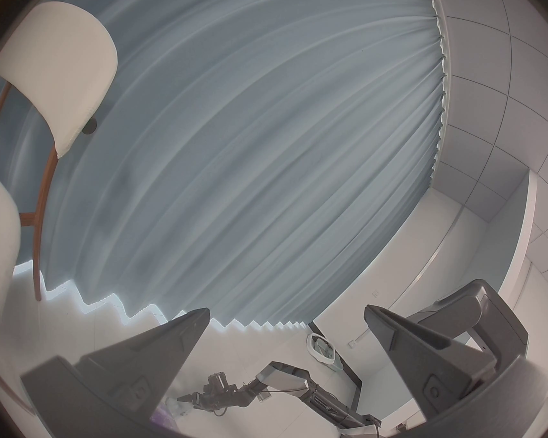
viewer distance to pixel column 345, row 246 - 1.22 m
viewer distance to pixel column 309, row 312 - 1.75 m
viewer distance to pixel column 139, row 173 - 0.37 m
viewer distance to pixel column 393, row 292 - 1.63 m
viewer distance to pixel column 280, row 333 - 1.40 m
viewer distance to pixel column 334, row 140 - 0.64 m
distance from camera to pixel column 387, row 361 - 1.26 m
